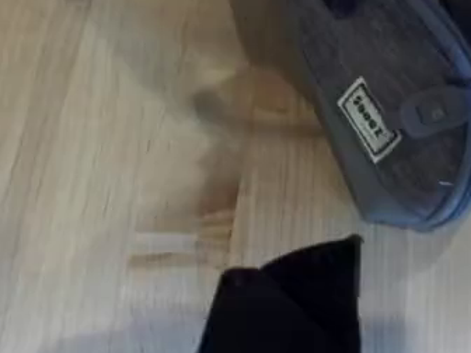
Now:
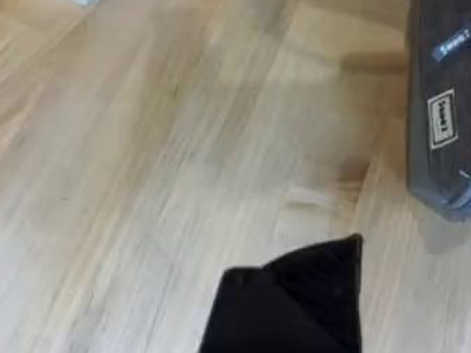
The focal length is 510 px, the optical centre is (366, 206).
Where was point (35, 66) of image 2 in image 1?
out of view
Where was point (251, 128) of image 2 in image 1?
[59, 160]
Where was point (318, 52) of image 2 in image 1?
[141, 35]
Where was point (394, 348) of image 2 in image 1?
out of view
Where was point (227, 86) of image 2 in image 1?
[11, 104]
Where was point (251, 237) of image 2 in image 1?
[86, 319]
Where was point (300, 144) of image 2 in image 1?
[136, 172]
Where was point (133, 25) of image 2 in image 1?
out of view
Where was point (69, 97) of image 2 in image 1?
out of view
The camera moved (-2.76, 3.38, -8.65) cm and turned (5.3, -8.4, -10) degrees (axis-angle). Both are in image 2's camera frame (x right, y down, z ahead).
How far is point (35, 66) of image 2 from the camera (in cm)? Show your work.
Same point in image 1: out of view, so can't triangulate
Depth by eye ≈ 36.1 cm
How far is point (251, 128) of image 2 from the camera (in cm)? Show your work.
Same point in image 1: (59, 160)
Lens distortion: small
Corrected for the turn = (59, 160) rotated by (-5.3, 8.4, 10) degrees = (162, 166)
Disparity in x = 162 - 251 = -89 px
Pixels from centre = 162 - 366 = -204 px
Depth = (focal length * move right - pixels from centre * move ahead) / disparity = (510 * (-2.76) - (-204) * (-8.65)) / (-89) = (-1407.6 - 1764.6) / (-89) = -3172.2 / (-89) = 35.6 cm
